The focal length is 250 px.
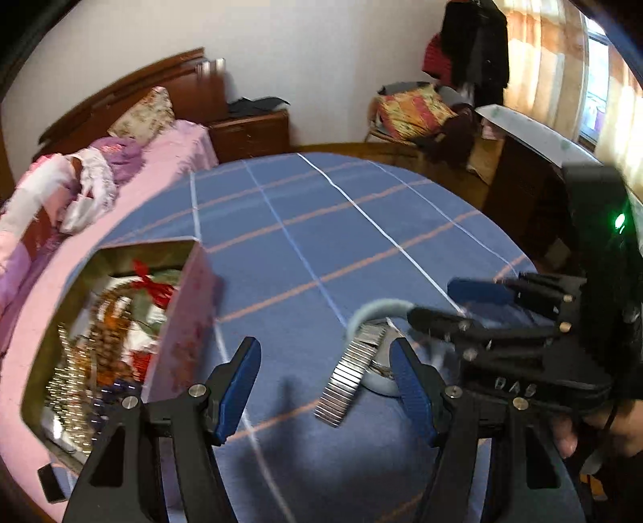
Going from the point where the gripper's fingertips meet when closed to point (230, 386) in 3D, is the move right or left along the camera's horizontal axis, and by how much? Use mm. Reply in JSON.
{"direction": "left", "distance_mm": 33}

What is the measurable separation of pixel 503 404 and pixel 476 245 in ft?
0.715

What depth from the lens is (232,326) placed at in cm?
18.1

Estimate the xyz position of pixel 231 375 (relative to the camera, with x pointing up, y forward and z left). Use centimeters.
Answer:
(-3.7, 8.4, 3.5)

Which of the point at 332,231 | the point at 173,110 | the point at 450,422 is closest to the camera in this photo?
the point at 450,422

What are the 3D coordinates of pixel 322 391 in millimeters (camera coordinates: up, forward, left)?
(-73, 149, 1)

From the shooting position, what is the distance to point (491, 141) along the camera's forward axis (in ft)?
4.940

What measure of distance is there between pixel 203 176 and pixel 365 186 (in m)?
0.253

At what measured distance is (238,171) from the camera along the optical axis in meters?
0.347

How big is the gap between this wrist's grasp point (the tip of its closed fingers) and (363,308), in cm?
5.2

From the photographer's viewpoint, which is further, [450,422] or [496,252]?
[496,252]

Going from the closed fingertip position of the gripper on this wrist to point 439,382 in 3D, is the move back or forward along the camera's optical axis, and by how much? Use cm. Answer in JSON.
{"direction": "back", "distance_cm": 5.1}

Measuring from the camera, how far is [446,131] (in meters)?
0.985

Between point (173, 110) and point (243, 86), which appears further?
point (243, 86)

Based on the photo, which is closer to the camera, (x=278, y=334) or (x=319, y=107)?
(x=278, y=334)

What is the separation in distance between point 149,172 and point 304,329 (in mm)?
1089

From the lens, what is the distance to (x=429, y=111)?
1054mm

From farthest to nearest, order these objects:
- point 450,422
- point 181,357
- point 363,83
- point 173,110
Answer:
point 363,83, point 173,110, point 181,357, point 450,422

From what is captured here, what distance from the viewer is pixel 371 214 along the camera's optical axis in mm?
276

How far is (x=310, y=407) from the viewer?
14.1 cm

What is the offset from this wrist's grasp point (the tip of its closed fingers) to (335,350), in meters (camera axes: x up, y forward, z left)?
(-0.016, 0.039, -0.009)

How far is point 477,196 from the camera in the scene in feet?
5.236

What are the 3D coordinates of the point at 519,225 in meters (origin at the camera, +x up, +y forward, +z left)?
(0.255, 0.904, -0.943)

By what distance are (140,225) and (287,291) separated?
237 mm

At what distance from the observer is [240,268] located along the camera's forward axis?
0.728 ft

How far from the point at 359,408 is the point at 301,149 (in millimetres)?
2115

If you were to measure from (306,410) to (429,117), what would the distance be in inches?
57.11
